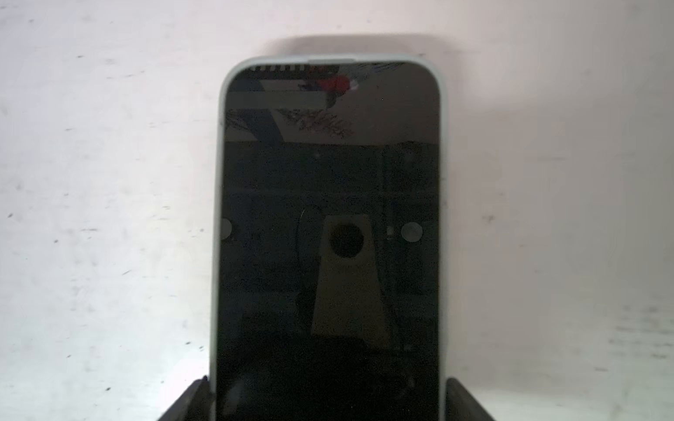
Quick sanity check: the surface at (283, 26) more than 200 millimeters out from the camera? (Y/N)
Answer:
N
Work out how far the surface at (124, 93) is from the camera's viewpoint. Reply in plain English.
Answer:
125 millimeters.
Depth of the surface at (380, 232) from the viewer? Reply in plain English.
Answer:
About 91 millimeters.
depth from camera for the surface at (200, 331)
Reply in plain English.
Answer:
The camera is 123 millimeters from the surface at (200, 331).
Checking: how far is the surface at (147, 124) from my camera right now? Reply in plain English.
Answer:
That's 124 millimeters.
Camera distance of the surface at (89, 22)? Reply in plain English.
Answer:
The surface at (89, 22) sits about 127 millimeters away.
I need the actual distance from the surface at (147, 124) to the surface at (89, 22), not the on-screen one. Reply in plain English.
Answer:
Looks like 49 millimeters.
How far is the surface at (419, 279) from where the picture was taken? Reply in plain English.
Answer:
The camera is 89 millimeters from the surface at (419, 279).
